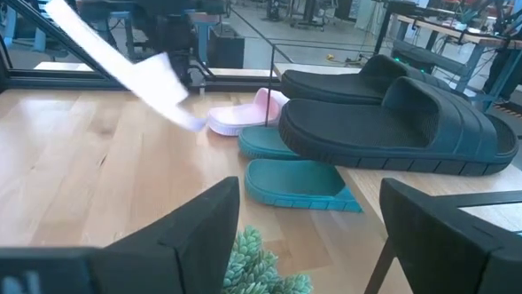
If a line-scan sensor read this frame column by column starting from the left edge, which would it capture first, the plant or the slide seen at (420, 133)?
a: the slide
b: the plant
b

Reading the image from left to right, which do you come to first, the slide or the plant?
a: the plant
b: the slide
a

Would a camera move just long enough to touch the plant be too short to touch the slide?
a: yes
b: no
a

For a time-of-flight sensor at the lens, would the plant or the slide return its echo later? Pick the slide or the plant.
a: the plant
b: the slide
b

